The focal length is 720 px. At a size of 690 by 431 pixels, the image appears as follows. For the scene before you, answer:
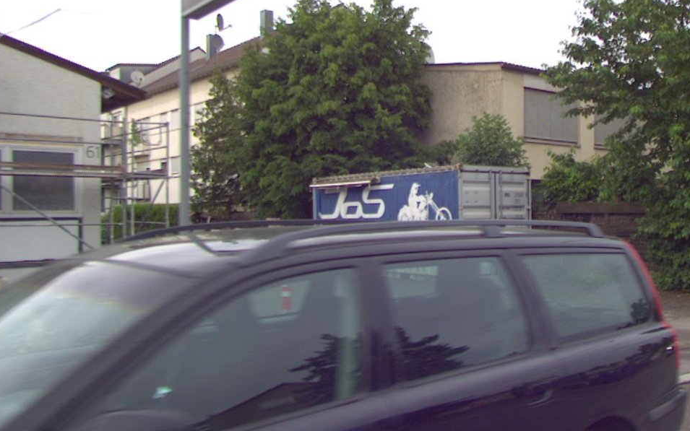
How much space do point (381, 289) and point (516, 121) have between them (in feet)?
63.3

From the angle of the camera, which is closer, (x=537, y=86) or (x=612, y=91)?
(x=612, y=91)

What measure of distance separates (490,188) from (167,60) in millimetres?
39155

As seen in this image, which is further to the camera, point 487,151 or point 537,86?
point 537,86

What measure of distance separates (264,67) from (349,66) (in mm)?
3267

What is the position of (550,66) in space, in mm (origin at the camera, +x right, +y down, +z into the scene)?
(3922, -2721, 13350)

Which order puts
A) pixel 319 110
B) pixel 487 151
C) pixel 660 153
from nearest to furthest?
pixel 660 153
pixel 487 151
pixel 319 110

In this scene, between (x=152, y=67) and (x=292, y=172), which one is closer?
(x=292, y=172)

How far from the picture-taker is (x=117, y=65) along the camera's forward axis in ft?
168

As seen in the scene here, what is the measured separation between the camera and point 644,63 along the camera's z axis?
12844 millimetres

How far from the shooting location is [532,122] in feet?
74.2

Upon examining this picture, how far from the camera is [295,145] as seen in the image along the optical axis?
75.0ft

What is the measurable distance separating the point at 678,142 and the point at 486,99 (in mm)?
10334

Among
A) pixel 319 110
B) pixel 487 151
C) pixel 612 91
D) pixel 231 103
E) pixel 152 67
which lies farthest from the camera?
pixel 152 67

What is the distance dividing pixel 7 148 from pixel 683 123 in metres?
12.8

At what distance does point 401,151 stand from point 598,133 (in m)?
7.95

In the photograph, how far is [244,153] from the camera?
2424cm

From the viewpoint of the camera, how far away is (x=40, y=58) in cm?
1510

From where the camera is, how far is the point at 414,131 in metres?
25.0

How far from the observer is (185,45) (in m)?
7.75

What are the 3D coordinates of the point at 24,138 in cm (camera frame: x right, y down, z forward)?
(-628, -146, 1472)

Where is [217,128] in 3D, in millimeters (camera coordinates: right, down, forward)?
(-4722, -3187, 27524)

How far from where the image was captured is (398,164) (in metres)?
20.5
